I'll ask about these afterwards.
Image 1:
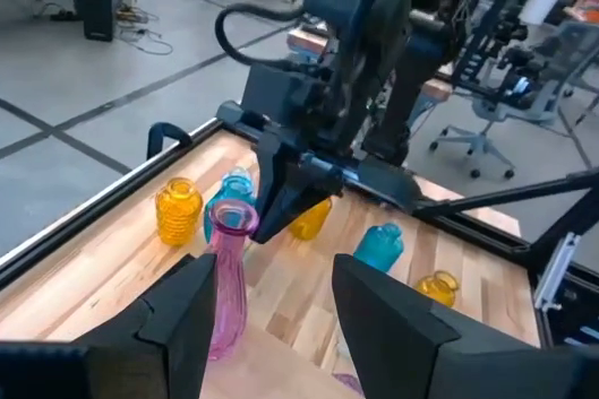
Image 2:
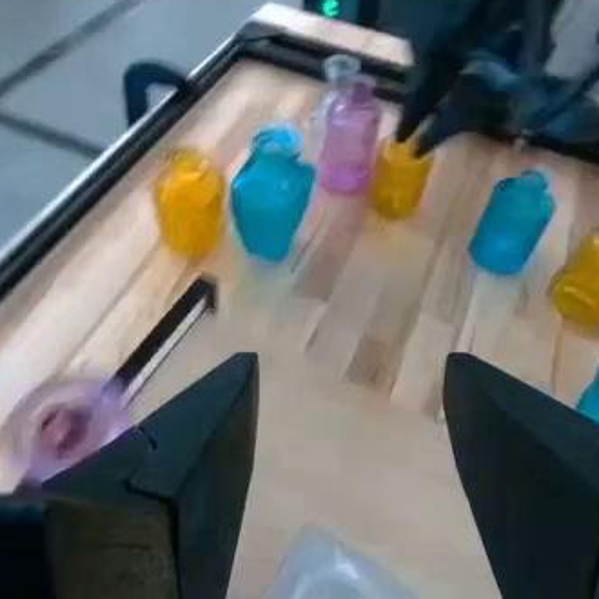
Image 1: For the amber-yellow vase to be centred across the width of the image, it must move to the right.
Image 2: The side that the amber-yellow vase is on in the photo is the left.
